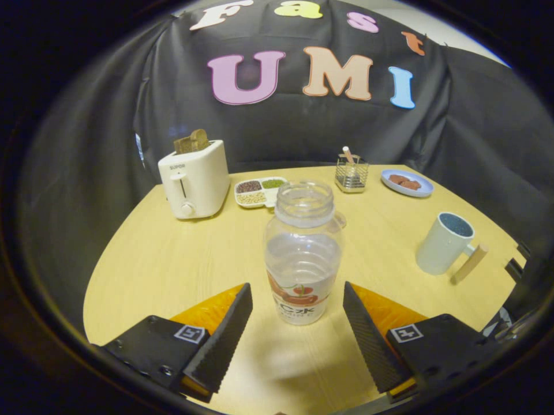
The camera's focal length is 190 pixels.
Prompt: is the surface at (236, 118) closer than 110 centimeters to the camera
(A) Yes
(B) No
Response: (A) Yes

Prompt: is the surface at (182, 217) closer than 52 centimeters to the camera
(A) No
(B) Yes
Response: (B) Yes

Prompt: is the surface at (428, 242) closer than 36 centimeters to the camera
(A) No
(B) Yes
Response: (B) Yes

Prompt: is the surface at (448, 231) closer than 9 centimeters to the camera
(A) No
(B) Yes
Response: (A) No

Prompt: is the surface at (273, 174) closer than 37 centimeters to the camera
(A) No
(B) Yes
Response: (A) No

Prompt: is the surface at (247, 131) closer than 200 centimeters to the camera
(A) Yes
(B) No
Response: (A) Yes

